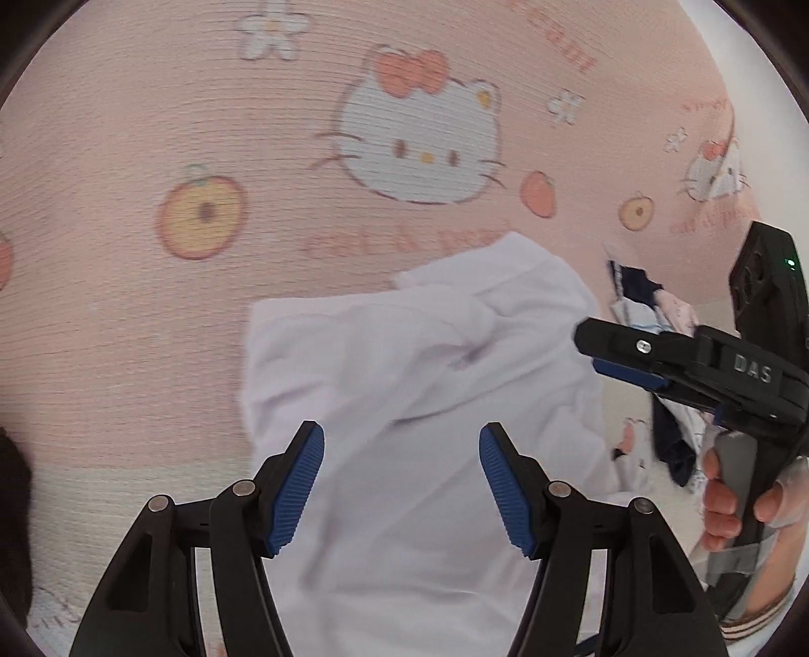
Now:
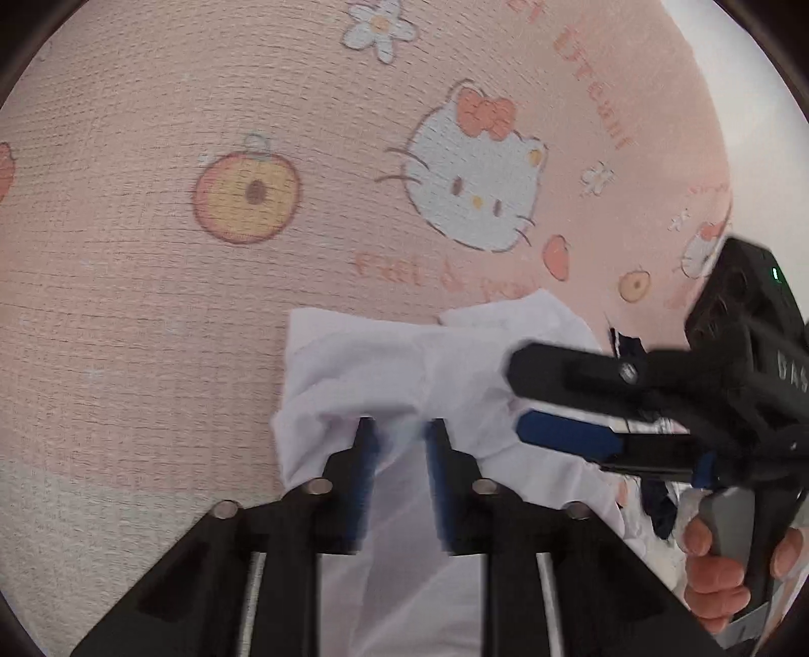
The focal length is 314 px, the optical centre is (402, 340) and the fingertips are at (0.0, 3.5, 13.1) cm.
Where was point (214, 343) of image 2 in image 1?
[196, 344]
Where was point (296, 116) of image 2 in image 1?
[222, 137]
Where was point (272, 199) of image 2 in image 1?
[222, 214]
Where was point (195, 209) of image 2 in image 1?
[162, 240]
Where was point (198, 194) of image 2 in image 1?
[161, 228]
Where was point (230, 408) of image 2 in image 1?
[213, 393]
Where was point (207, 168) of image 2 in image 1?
[163, 204]
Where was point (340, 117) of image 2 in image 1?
[261, 123]
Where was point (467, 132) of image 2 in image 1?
[397, 94]
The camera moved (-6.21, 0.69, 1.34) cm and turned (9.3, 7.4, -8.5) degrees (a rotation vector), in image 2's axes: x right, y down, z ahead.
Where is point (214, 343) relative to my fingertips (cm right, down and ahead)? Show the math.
Match in image 1: (196, 344)
Lens distortion: too large to triangulate
Depth by eye: about 14.1 cm
Right of the camera: about -9.7 cm
Down from the camera: about 0.1 cm
Offset = (right, down, depth) - fingertips = (-9.7, 0.1, 14.1) - (0.0, 3.5, 13.1) = (-9.7, -3.4, 1.0) cm
If I closed now, would that point be between the fingertips? no
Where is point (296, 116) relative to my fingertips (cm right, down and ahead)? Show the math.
Match in image 1: (222, 137)
Lens distortion: too large to triangulate
Depth by eye: about 16.4 cm
Right of the camera: about -7.2 cm
Down from the camera: about -15.3 cm
Offset = (right, down, depth) - fingertips = (-7.2, -15.3, 16.4) - (0.0, 3.5, 13.1) = (-7.2, -18.8, 3.3) cm
If I closed now, would that point be between the fingertips? no
